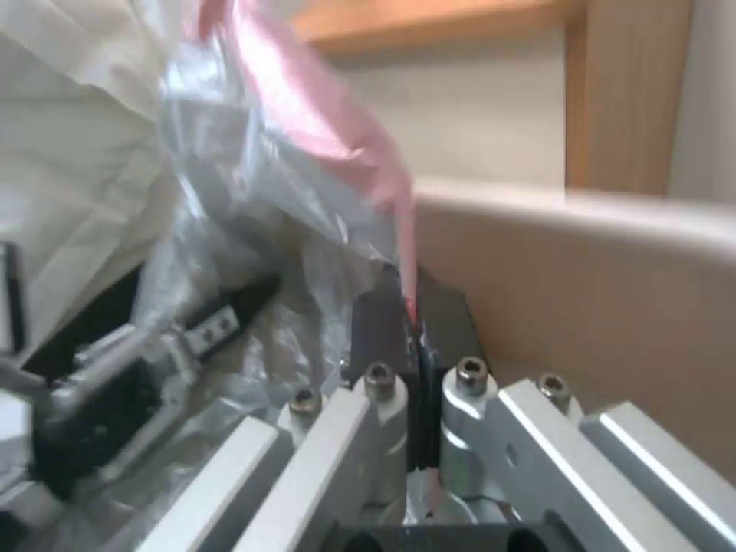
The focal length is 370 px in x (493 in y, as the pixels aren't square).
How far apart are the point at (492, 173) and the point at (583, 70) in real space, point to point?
9.9 centimeters

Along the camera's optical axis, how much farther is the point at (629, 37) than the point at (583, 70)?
4.8 centimeters

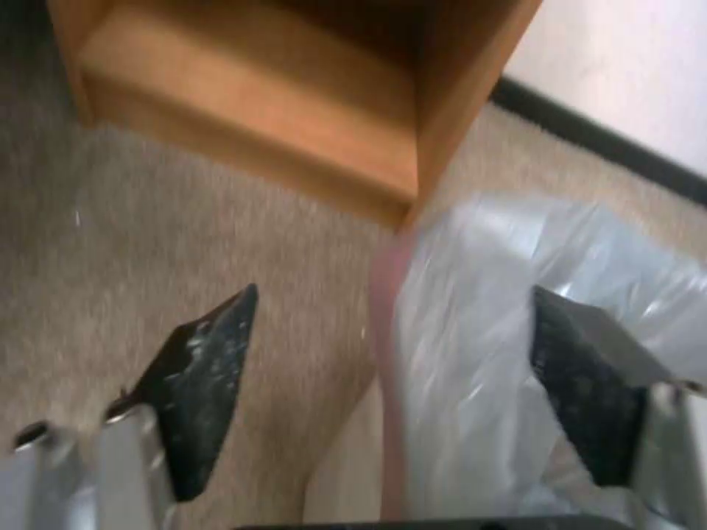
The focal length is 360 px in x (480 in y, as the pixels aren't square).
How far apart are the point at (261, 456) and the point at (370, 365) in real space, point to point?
13.4 centimeters

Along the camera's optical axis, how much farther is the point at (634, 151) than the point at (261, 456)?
41.2 centimeters

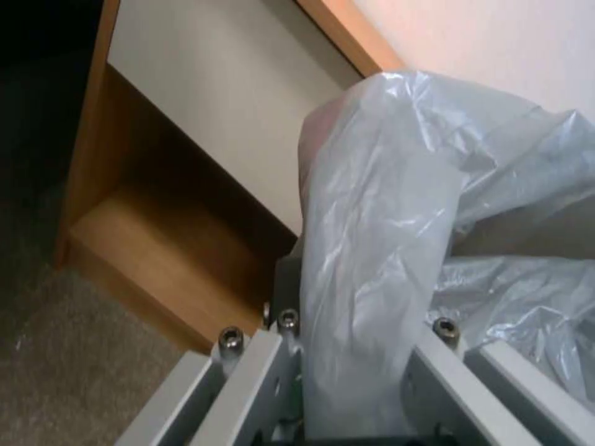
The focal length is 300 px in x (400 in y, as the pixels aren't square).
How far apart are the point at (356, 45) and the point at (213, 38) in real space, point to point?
13.4 centimeters

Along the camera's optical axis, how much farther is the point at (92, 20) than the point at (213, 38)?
15.4 centimeters

